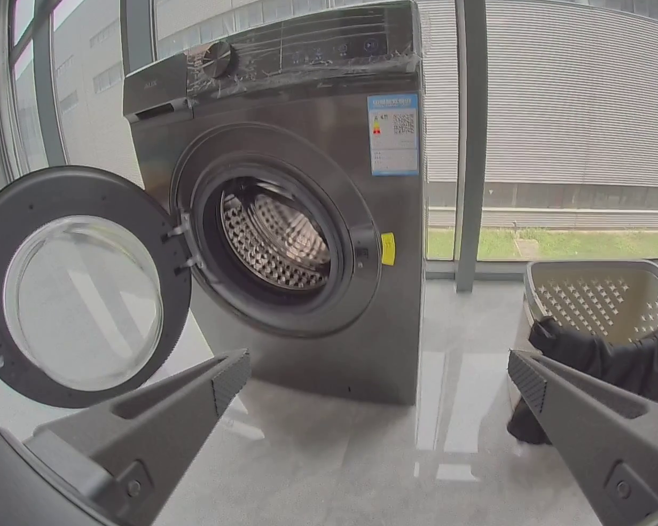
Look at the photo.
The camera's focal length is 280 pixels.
### In three-dimensional space, how far apart are the surface at <547, 347> and the surface at <299, 9> in cm? Round it. Return JSON.
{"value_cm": 125}

### In terms of distance to the camera, which is greater: the surface at <454, 161> or the surface at <434, 289>? Return JSON.
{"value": "surface at <434, 289>"}

### depth from camera for the surface at <204, 350>
Report lengths in cm. Round it. Return JSON.
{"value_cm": 94}

### The surface at <176, 290> and the surface at <299, 9>: which one is nearer to the camera? Return JSON.
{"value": "surface at <176, 290>"}

### How long would a straight line from the surface at <434, 289> to the surface at <454, 161> be in cm? Round it. Return JSON.
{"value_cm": 51}

### Depth of the surface at <478, 100> from the viewer in cm? Round it. Return JSON.
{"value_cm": 64}

